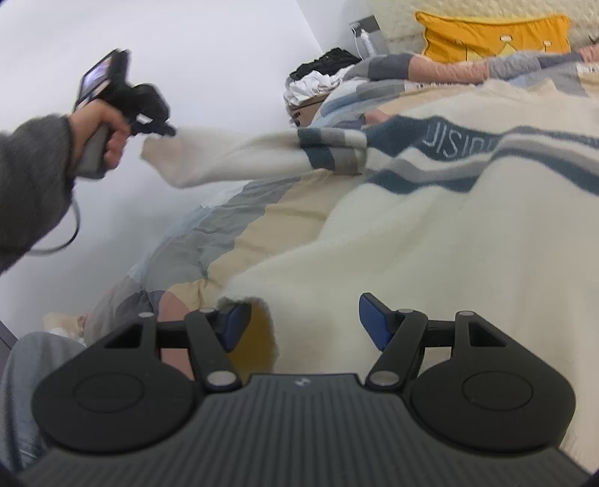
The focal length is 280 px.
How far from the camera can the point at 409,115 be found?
16.61 inches

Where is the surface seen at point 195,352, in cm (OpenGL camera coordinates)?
(-2.9, -3.3, -6.6)

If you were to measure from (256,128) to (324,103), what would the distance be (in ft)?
1.38

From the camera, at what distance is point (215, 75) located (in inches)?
40.43

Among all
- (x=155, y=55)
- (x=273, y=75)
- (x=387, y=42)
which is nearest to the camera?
(x=155, y=55)

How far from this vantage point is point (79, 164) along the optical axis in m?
0.25

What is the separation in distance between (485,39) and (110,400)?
1141 mm

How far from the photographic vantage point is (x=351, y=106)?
30.83 inches

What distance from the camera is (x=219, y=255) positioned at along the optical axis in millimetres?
411

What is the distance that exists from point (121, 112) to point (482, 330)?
1.430 feet

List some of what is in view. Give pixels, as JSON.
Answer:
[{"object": "cream sweater", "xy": [411, 232]}, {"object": "grey-trousered leg", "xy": [29, 374]}]

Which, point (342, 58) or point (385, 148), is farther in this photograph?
point (342, 58)

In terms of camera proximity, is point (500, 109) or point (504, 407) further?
point (500, 109)

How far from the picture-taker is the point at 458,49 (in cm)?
70.5

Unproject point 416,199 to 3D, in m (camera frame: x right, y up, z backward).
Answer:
(0.123, 0.035, -0.283)

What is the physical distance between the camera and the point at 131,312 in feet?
1.16

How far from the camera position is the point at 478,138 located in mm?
335

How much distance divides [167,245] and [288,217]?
24.8 centimetres
